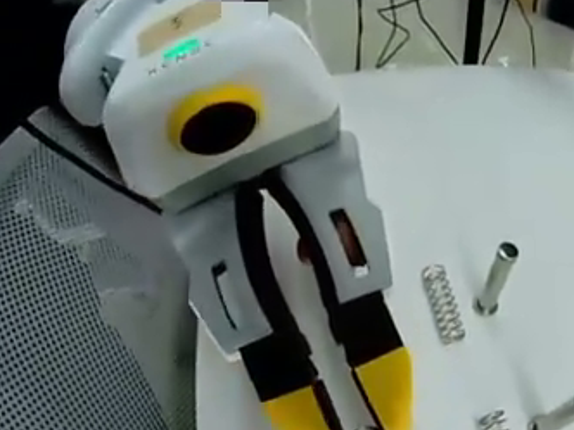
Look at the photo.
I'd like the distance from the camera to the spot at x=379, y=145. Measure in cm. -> 34.6 centimetres
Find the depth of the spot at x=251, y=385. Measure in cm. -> 20.0 centimetres
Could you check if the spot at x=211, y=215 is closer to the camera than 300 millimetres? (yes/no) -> yes
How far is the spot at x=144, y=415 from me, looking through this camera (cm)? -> 19.4 centimetres
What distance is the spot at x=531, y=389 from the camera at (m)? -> 0.155 metres
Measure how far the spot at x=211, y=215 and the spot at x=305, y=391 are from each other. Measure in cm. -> 7.4 centimetres
